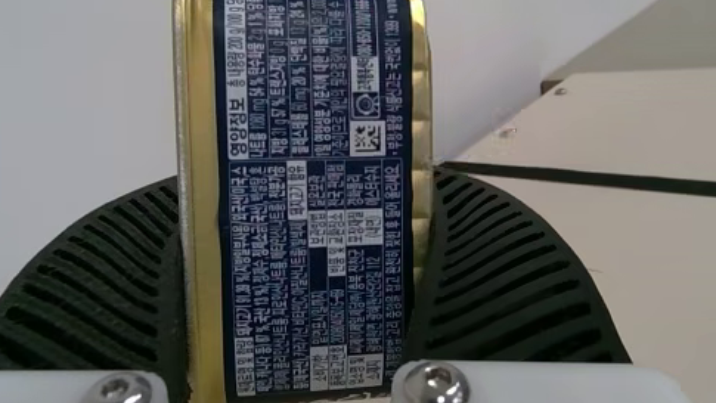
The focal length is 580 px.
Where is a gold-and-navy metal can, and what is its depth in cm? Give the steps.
Pixel: (306, 86)
Edges: (181, 192), (431, 182)
Apparent size = sqrt((431 - 181)^2 + (192 - 182)^2) = 250 px
Physical size: about 4.5 cm
Depth = focal length * physical size / apparent size = 580 * 4.5 / 250 = 10.4 cm
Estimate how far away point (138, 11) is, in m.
0.389
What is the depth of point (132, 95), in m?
0.393
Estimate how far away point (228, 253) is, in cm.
10.1
